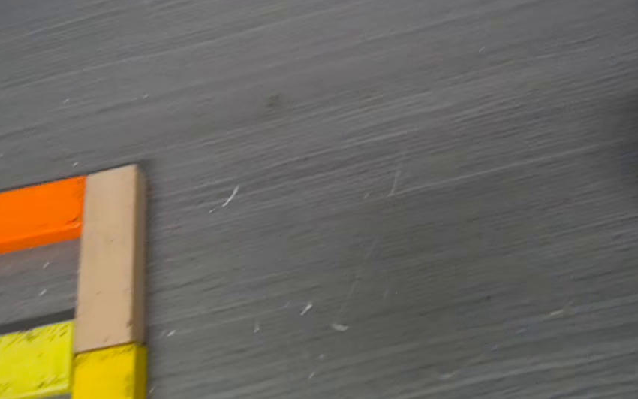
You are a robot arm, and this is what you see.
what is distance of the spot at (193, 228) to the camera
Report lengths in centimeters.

28.1

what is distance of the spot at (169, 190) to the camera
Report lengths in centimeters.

29.3

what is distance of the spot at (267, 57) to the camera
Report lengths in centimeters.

31.6

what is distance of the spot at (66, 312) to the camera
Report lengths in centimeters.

27.8

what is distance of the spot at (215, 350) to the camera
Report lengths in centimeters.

25.4

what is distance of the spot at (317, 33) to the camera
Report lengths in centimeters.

31.6

